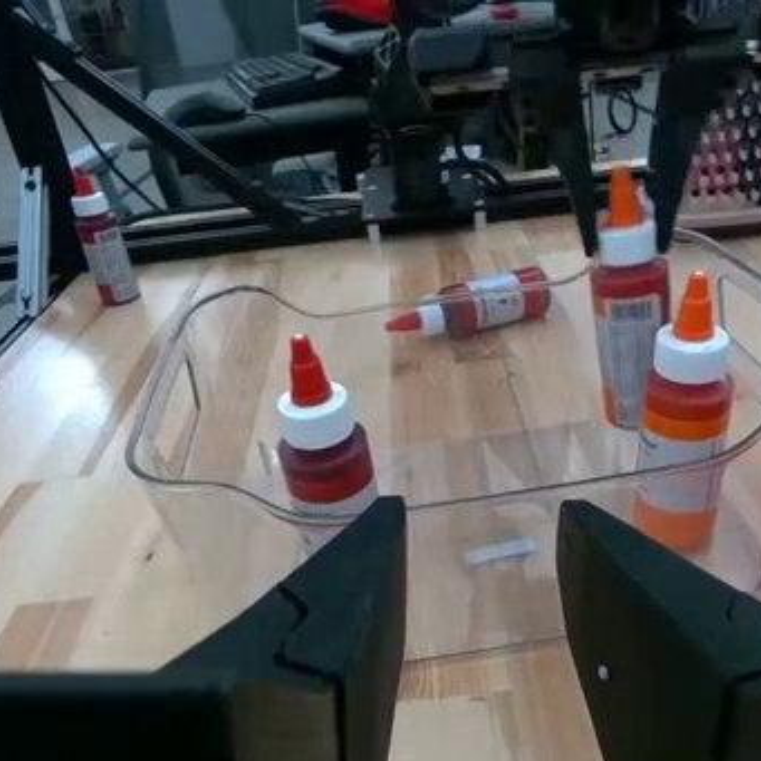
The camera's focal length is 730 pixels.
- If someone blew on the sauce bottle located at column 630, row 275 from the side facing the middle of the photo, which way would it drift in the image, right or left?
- right
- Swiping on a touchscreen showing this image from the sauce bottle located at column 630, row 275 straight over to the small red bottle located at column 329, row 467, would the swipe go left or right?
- left
